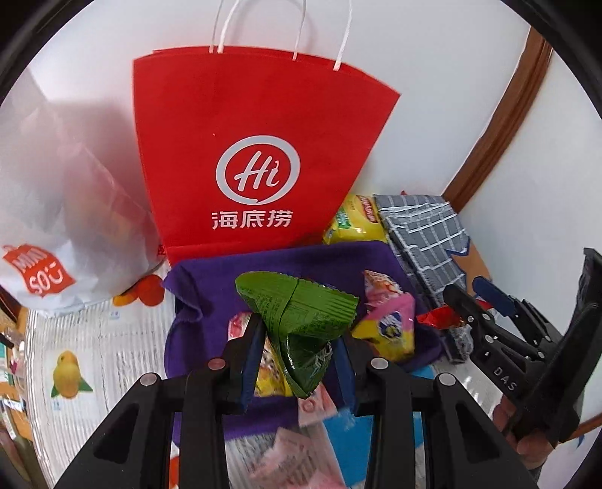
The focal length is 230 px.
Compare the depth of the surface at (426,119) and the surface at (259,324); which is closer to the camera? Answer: The surface at (259,324)
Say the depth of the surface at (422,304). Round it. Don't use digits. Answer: Thirty-one centimetres
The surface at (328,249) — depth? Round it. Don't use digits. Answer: Thirty-four centimetres
